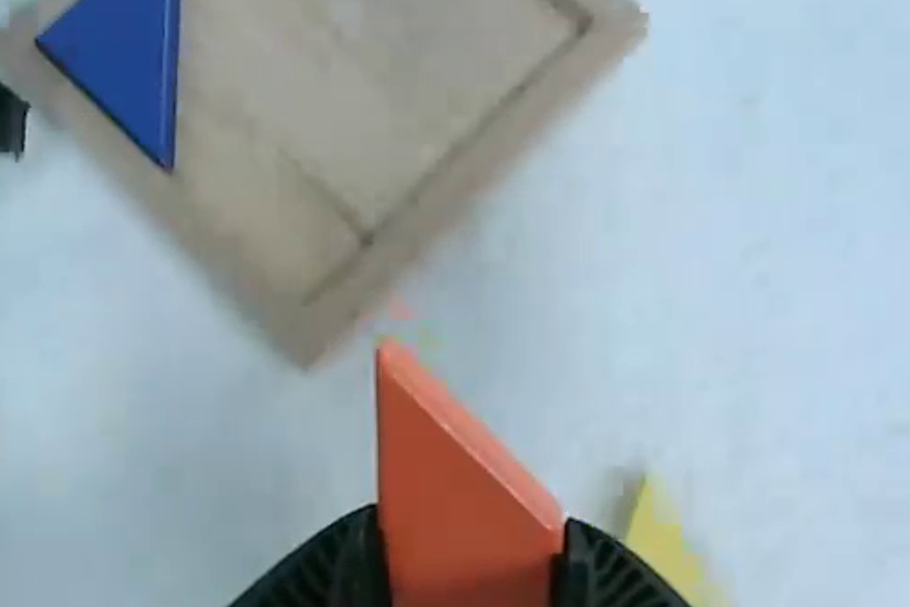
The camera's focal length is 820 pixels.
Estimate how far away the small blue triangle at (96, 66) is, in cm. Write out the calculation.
Actual size ≈ 3.0 cm
Endpoints: (54, 65), (175, 69)
Size in pixels = √((175 − 54)² + (69 − 65)²) = 121 px
Distance from the camera = focal length × actual size / size in pixels = 820 × 3.0 / 121 = 20.3 cm
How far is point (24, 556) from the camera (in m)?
0.187
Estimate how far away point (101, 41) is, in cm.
20.0
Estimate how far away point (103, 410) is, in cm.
19.2
